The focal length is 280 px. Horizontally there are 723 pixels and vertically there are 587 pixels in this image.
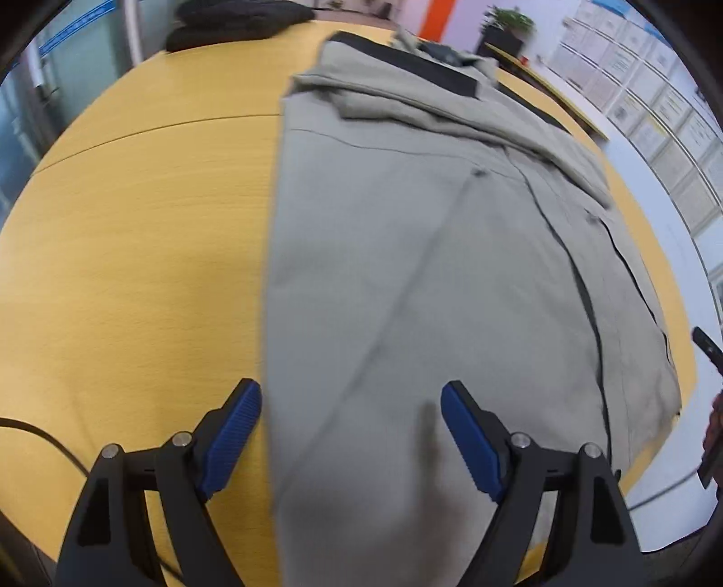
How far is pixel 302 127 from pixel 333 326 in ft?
0.584

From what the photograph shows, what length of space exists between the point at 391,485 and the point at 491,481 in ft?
0.238

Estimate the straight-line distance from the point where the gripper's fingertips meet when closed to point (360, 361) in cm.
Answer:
1.1

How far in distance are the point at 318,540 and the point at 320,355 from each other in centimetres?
9.9

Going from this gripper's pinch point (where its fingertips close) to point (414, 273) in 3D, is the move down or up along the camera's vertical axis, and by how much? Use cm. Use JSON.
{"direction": "up", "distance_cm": 5.4}

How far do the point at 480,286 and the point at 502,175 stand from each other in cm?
14.7

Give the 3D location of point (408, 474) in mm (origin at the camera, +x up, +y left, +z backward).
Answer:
(-88, -29, -124)

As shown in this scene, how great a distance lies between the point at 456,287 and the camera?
16.7cm

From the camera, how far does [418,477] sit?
12.4 cm

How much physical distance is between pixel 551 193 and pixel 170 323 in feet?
1.239

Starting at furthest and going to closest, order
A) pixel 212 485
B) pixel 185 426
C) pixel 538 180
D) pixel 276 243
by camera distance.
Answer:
pixel 538 180 > pixel 276 243 > pixel 185 426 > pixel 212 485

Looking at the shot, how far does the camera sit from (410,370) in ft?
0.469

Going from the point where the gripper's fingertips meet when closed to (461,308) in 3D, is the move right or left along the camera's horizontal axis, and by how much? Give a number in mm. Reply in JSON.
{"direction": "right", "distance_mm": 68}

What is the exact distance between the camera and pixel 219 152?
0.621ft

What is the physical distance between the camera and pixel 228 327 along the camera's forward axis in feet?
0.452

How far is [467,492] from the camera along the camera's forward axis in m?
0.121

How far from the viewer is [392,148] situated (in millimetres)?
208

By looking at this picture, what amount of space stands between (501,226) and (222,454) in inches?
9.20

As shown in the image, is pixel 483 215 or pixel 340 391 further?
pixel 483 215

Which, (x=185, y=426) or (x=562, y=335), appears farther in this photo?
(x=562, y=335)

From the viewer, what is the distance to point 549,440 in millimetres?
131

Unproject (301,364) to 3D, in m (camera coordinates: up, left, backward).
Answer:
(-0.029, 0.025, -0.134)

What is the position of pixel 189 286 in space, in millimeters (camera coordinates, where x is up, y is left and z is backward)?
(12, 96, -143)

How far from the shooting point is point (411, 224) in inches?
7.06

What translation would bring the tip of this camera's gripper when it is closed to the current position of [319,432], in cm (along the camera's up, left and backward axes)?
(-2.6, 1.6, 0.7)

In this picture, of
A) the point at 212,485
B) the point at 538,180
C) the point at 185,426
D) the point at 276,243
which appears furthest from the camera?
the point at 538,180

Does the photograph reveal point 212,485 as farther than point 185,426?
No
